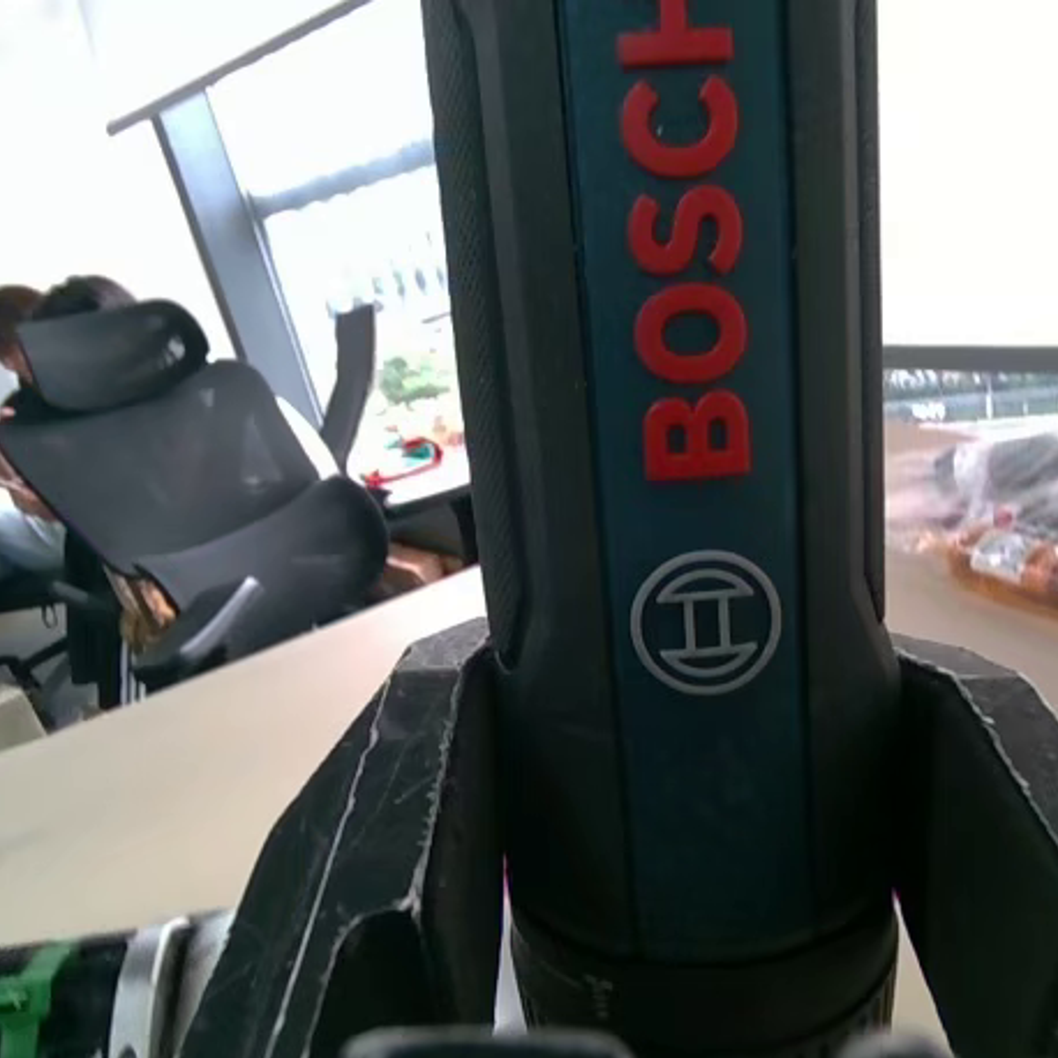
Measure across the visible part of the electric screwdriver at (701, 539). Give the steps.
Real span ~ 3.2 cm
Opposite edges: (481, 547), (878, 534)
Apparent span = sqrt((878 - 481)**2 + (547 - 534)**2) = 397 px
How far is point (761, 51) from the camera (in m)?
0.061
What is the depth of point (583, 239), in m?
0.064
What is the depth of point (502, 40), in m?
0.062
